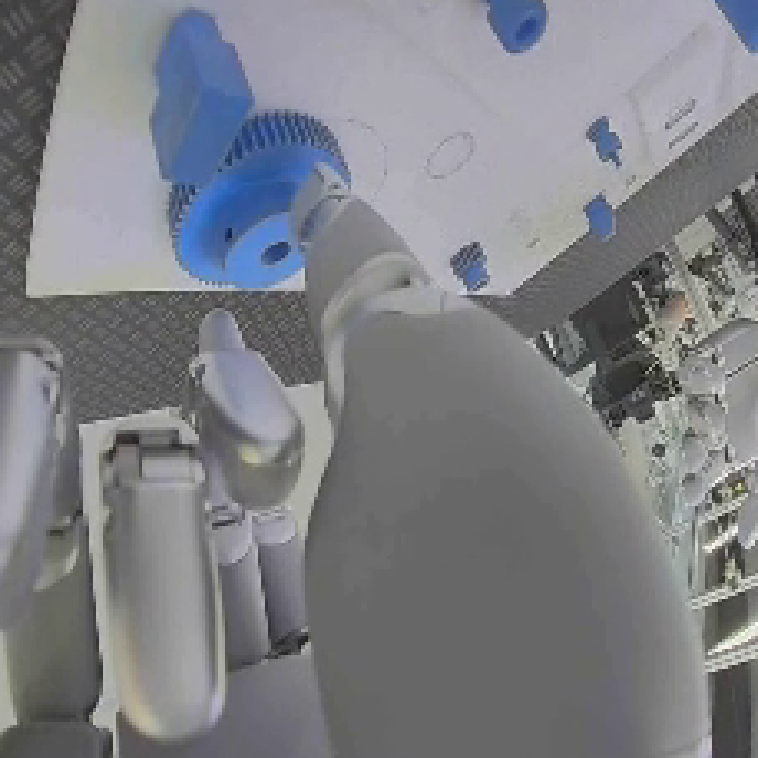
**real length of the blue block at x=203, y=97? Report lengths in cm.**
2.9 cm

